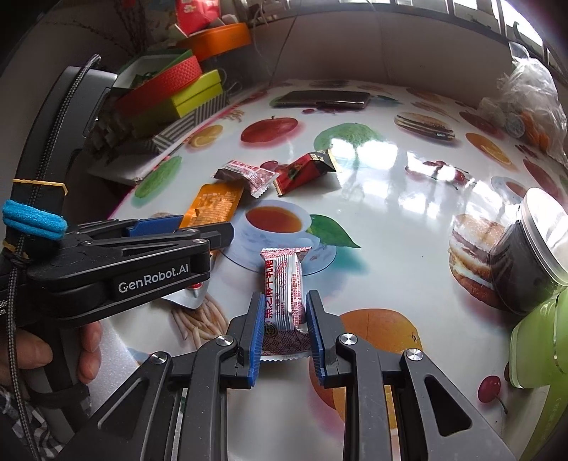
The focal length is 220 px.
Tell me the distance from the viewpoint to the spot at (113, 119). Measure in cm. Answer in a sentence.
Looking through the camera, the spot at (113, 119) is about 49 cm away.

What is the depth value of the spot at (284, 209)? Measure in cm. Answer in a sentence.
By my estimate, the spot at (284, 209) is 18 cm from the camera.

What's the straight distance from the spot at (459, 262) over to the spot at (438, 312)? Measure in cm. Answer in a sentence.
A straight line from the spot at (459, 262) to the spot at (438, 312) would be 4 cm long.

